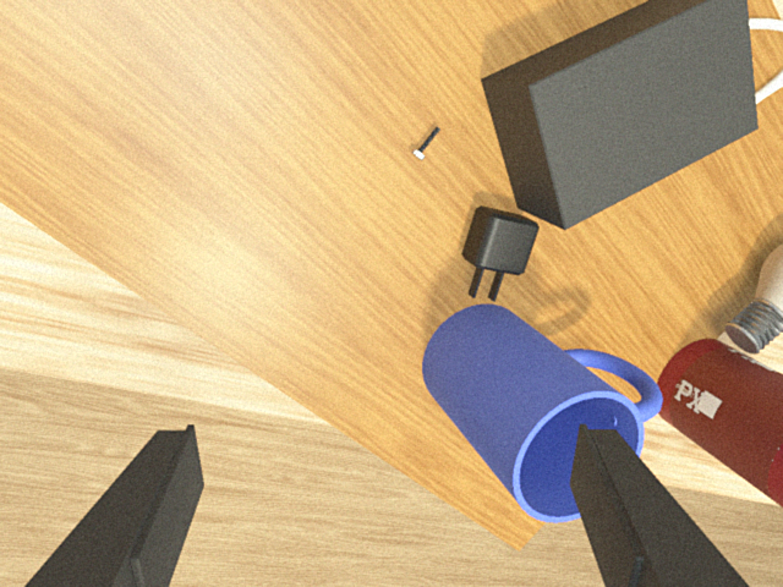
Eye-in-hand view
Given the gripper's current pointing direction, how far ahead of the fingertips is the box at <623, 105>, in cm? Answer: 21.5
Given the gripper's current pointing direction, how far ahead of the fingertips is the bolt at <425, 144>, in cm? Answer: 22.6
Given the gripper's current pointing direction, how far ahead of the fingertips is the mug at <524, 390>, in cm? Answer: 14.9
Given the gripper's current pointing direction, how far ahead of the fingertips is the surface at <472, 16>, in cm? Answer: 24.4
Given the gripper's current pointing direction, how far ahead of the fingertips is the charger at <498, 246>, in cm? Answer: 21.6
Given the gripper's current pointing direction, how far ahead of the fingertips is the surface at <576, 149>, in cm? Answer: 20.6
